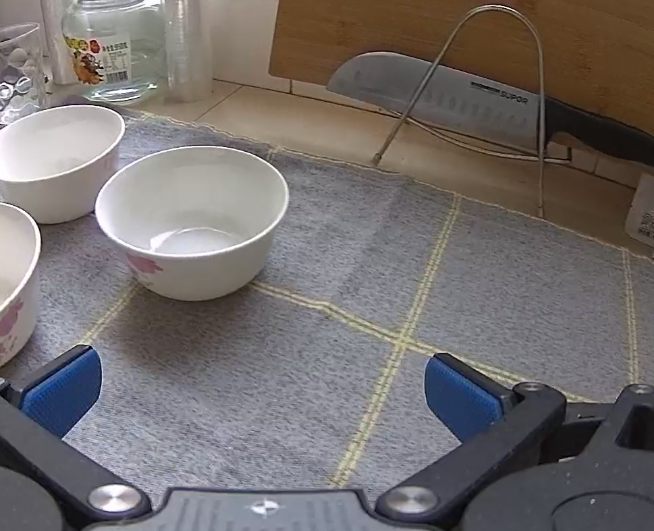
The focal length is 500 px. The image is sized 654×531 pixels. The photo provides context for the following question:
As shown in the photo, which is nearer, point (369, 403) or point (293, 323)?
point (369, 403)

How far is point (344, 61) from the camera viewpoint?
39.4 cm

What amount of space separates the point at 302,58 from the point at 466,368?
352 millimetres

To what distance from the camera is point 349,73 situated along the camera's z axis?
0.393 m

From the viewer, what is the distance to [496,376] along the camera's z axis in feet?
0.868

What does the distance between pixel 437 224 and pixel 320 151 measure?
0.127 m

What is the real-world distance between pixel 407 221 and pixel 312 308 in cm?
11.2

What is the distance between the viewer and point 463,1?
352 mm

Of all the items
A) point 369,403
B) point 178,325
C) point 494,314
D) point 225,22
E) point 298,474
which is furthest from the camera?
point 225,22

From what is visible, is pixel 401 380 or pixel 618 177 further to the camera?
pixel 618 177

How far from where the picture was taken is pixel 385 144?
414mm

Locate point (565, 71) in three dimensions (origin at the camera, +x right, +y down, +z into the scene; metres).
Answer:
(0.196, -0.150, 0.351)

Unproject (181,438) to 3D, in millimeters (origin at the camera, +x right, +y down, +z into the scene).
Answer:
(-66, 83, 221)

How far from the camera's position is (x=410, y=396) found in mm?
253

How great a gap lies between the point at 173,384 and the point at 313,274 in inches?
4.43

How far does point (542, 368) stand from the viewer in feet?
0.889

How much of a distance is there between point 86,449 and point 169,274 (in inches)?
3.89

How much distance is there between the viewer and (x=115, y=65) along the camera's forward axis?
1.466 feet

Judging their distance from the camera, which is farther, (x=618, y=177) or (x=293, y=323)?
(x=618, y=177)

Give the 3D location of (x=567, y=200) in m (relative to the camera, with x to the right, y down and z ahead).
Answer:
(0.215, -0.055, 0.410)

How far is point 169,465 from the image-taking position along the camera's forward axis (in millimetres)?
211

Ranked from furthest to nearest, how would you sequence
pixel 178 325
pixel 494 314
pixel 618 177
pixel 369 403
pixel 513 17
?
pixel 618 177
pixel 513 17
pixel 494 314
pixel 178 325
pixel 369 403

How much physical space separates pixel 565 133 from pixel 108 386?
367mm
